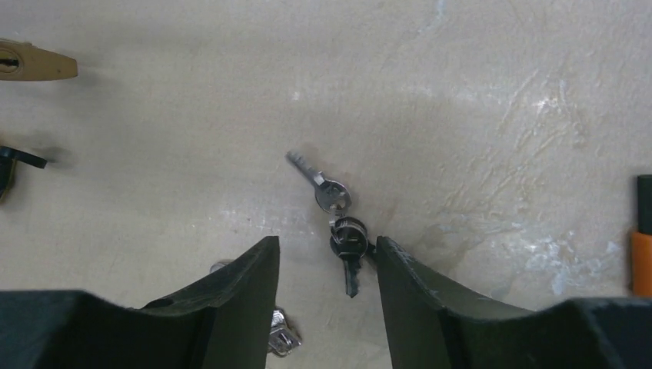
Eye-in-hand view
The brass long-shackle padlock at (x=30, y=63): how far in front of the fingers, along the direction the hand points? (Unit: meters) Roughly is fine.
0.07 meters
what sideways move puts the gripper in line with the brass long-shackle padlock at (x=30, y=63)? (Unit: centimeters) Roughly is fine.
Left by 14 centimeters
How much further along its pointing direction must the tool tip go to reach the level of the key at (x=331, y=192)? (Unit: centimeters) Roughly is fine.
3 centimeters
